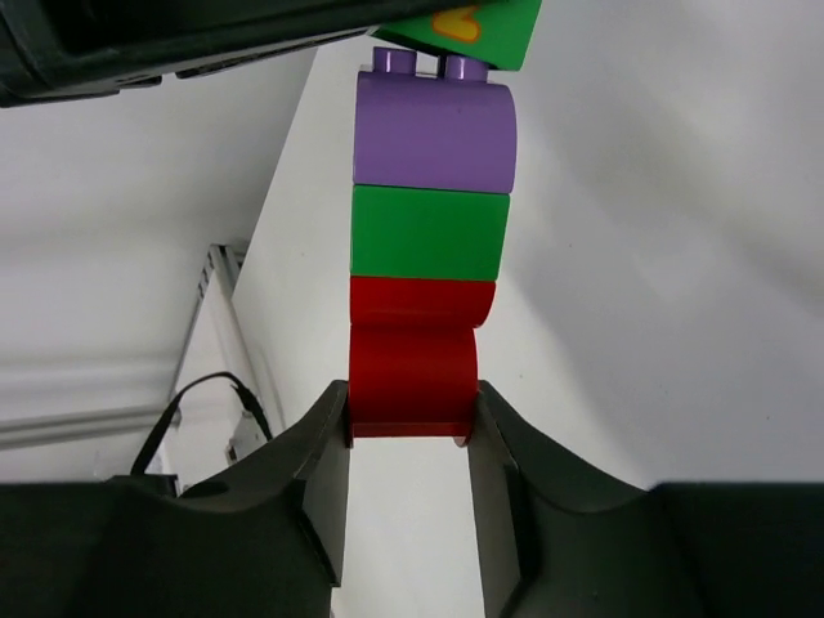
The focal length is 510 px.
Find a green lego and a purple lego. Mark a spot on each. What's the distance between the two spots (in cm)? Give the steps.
Green lego: at (410, 232), depth ≈ 11.2 cm
Purple lego: at (428, 131), depth ≈ 10.4 cm
Difference in the image plane ≈ 2.0 cm
Depth difference = 11.2 - 10.4 = 0.8 cm
Total distance = √(difference in the image plane² + depth difference²) = √(2.0² + 0.8²) = 2.2 cm
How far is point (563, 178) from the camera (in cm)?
24.4
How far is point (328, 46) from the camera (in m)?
0.421
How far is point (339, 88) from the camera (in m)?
0.409
